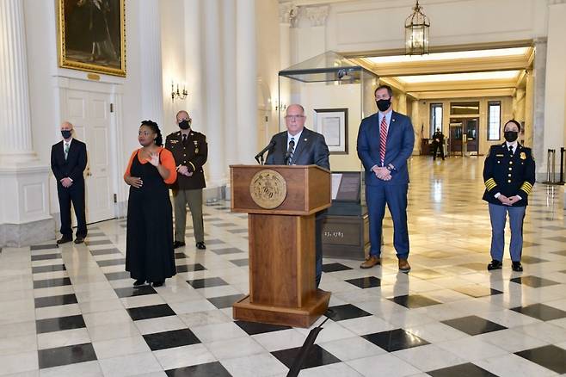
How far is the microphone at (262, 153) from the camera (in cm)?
424.2
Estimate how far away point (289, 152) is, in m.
4.453
